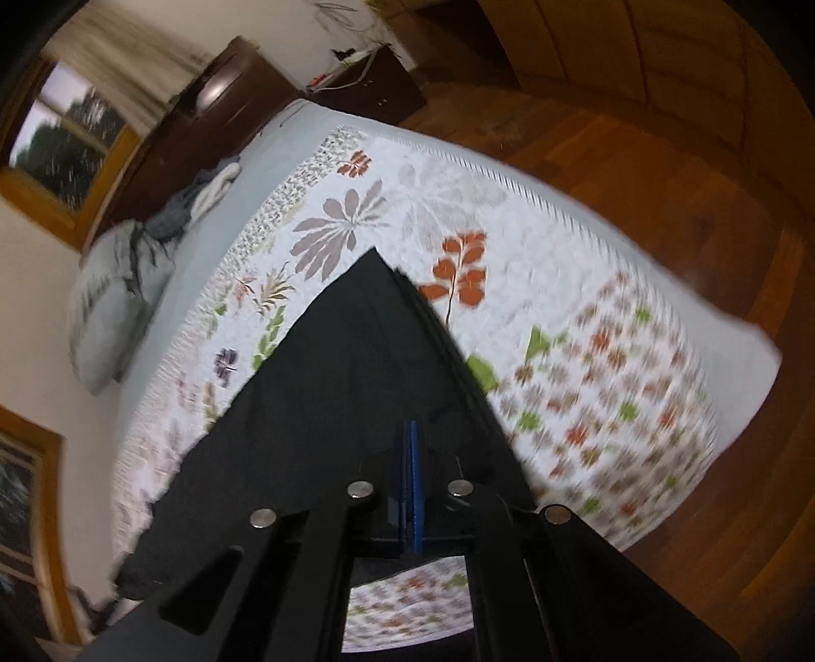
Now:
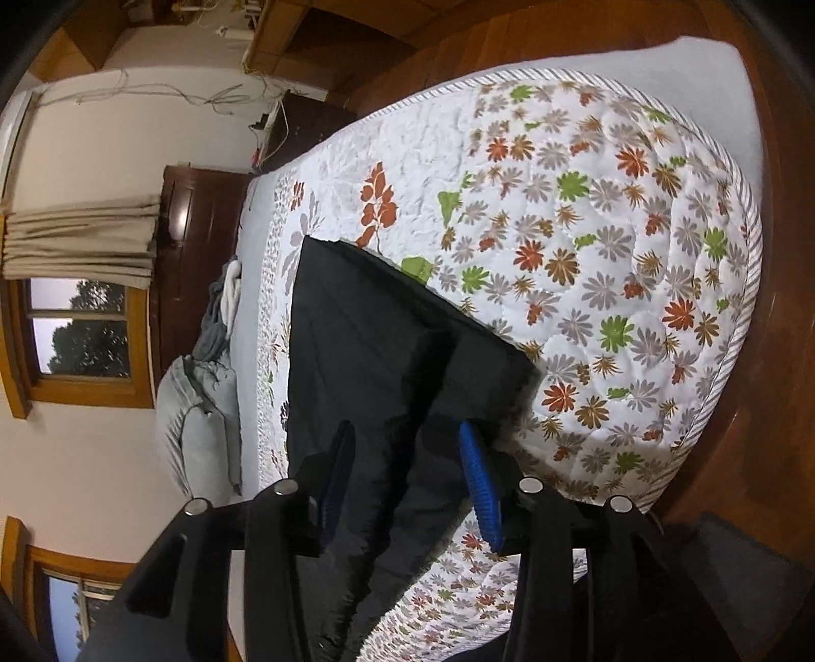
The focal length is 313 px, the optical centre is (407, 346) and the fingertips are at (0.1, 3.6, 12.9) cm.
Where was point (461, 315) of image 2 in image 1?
[504, 441]
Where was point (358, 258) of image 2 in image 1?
[425, 316]
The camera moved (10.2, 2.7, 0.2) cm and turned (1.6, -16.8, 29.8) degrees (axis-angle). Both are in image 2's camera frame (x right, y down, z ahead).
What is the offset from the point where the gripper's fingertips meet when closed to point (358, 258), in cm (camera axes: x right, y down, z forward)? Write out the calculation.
Match in image 1: (425, 316)
Lens distortion: small
With the camera's turn undone = (425, 316) rotated by (-1.6, 16.8, -29.8) degrees = (500, 294)
Disparity in x = 500 - 358 = 142 px
Pixels from centre = 500 - 407 = 93 px
Depth = (focal length · move right - pixels from centre · move ahead) / disparity = (313 · 10.2 - 93 · 0.2) / 142 = (3192.6 - 18.6) / 142 = 3174 / 142 = 22.4 cm
Right of the camera ≈ -3.6 cm
Down from the camera ≈ -6.5 cm
Offset = (right, down, depth) - fingertips = (-3.6, -6.5, 22.4) - (0.1, 3.6, 12.9) = (-3.7, -10.1, 9.5) cm
Between the fingers? no
